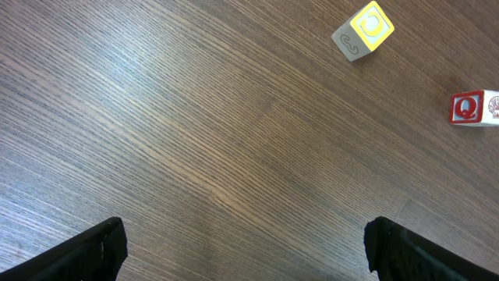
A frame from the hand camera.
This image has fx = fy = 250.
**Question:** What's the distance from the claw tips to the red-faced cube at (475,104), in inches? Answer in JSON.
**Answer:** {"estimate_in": 10}

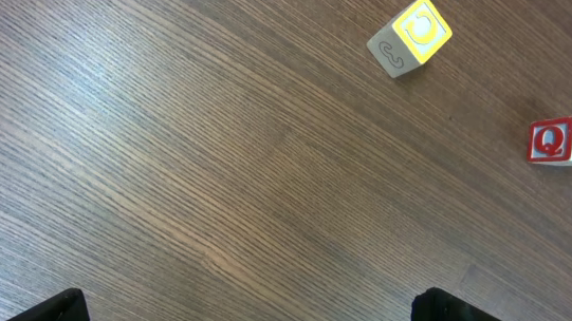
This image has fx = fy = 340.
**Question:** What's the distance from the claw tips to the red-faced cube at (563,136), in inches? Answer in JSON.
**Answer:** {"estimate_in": 10}

